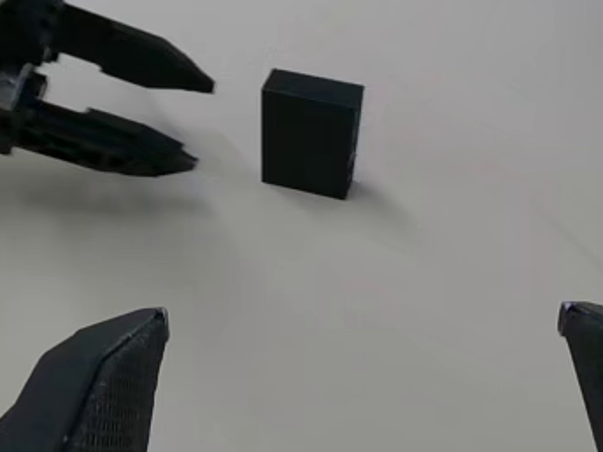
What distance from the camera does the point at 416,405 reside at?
24.4 centimetres

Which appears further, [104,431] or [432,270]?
[432,270]

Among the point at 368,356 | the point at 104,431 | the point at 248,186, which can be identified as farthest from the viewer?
the point at 248,186

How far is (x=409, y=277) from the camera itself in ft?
0.98

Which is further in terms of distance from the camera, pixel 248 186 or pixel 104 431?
pixel 248 186

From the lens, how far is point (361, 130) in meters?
0.38

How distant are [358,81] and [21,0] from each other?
0.677 ft

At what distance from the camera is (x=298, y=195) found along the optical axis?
336 mm

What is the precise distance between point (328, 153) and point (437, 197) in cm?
6.2

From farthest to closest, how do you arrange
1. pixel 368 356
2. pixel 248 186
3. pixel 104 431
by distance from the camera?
pixel 248 186, pixel 368 356, pixel 104 431

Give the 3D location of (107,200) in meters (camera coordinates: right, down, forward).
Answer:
(-0.089, -0.012, 0.319)

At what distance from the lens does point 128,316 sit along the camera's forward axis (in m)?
0.09

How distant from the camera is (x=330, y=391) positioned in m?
0.25

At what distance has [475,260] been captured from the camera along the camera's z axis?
31.1 centimetres

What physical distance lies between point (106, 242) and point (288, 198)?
8.7 cm

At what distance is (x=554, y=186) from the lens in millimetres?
358

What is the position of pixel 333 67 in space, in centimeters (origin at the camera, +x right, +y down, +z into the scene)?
(2.0, -9.8, 43.4)

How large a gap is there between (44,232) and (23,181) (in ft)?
0.12

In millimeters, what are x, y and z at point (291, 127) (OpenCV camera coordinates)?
(-4, -44, 315)

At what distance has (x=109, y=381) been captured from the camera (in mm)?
75

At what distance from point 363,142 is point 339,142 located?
0.06 meters

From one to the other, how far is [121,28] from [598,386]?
0.940 feet
